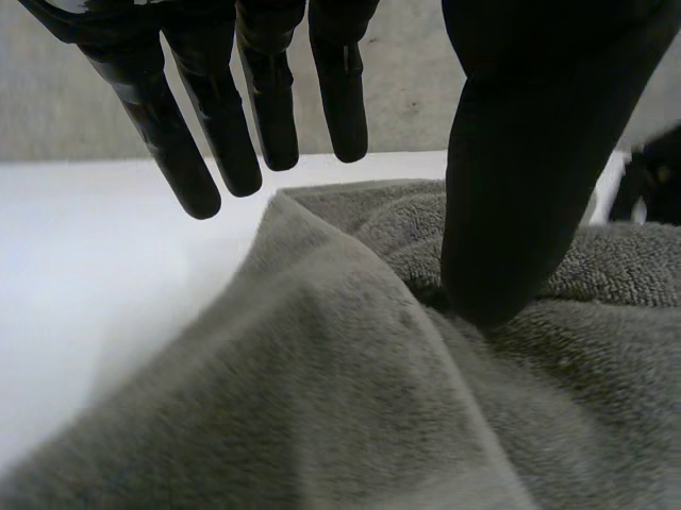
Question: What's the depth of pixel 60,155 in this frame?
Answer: Roughly 55.5 cm.

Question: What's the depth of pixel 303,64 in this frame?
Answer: Roughly 59.9 cm.

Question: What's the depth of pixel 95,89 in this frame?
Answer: Roughly 53.6 cm.

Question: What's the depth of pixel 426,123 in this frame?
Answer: Roughly 69.8 cm.

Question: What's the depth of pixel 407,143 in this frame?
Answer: Roughly 70.3 cm.

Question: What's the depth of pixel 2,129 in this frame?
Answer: Roughly 52.4 cm.

